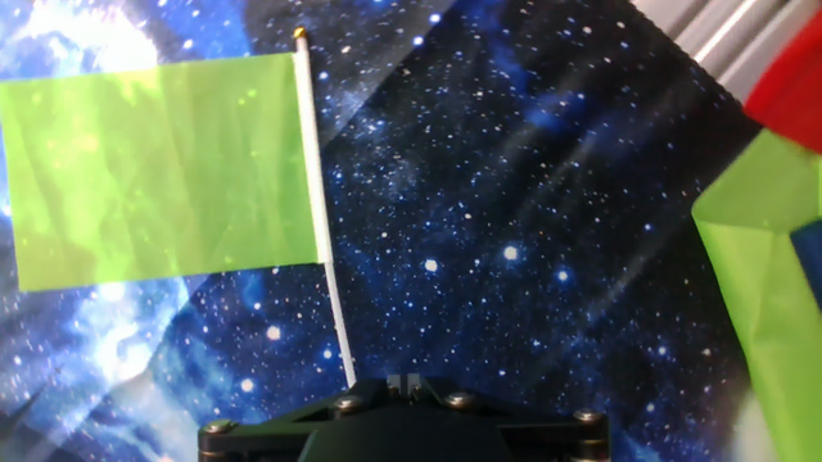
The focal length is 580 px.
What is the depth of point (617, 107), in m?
0.38
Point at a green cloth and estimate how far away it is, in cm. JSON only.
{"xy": [158, 181], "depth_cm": 38.4}
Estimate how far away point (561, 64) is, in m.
0.38
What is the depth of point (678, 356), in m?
0.39
